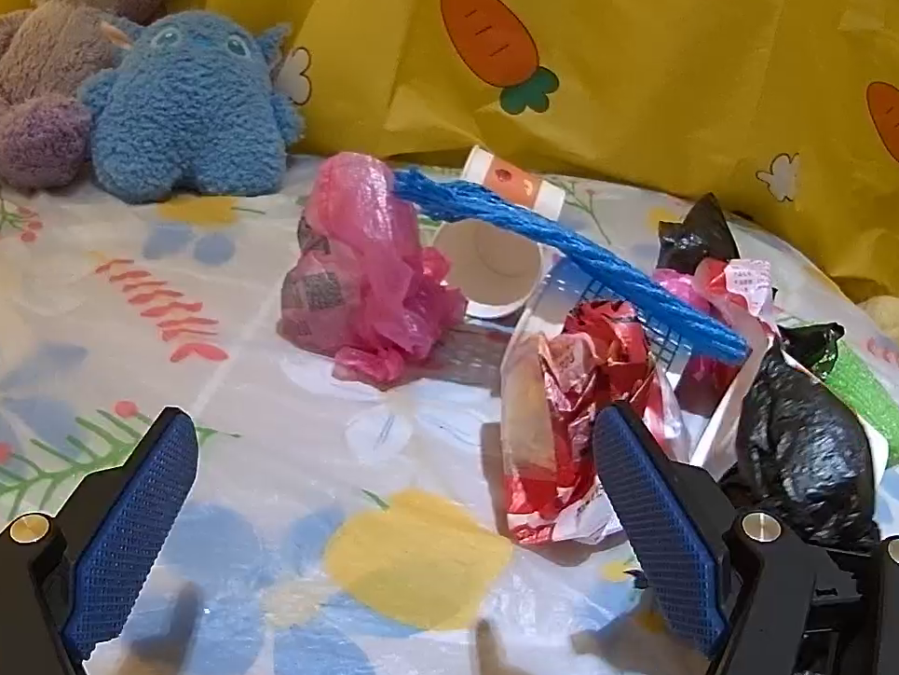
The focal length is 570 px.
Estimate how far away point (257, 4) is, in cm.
52.1
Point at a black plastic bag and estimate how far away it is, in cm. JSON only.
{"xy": [700, 237], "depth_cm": 32.1}
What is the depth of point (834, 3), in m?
0.476
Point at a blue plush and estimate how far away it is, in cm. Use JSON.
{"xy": [187, 110], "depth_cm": 42.6}
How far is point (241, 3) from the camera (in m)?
0.517
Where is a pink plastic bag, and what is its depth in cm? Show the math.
Location: (368, 299)
Edges: (352, 377), (400, 199)
Size in the image = sqrt((400 - 352)^2 + (377 - 199)^2) = 184 px
Physical size: about 8.8 cm
Distance = focal length * physical size / size in the image = 570 * 8.8 / 184 = 27.3 cm
